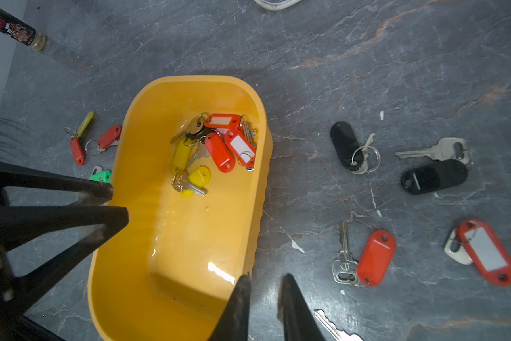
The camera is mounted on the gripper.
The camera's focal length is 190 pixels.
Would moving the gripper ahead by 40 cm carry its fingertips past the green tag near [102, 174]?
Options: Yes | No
Yes

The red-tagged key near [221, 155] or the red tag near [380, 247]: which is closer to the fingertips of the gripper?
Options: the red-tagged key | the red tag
the red tag

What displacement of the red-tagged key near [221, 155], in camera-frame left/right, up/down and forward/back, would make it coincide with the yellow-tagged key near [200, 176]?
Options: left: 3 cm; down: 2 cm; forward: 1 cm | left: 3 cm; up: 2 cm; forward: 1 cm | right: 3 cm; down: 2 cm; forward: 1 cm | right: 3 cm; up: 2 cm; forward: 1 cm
left: 3 cm; down: 2 cm; forward: 1 cm

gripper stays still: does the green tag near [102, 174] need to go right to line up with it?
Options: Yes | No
Yes

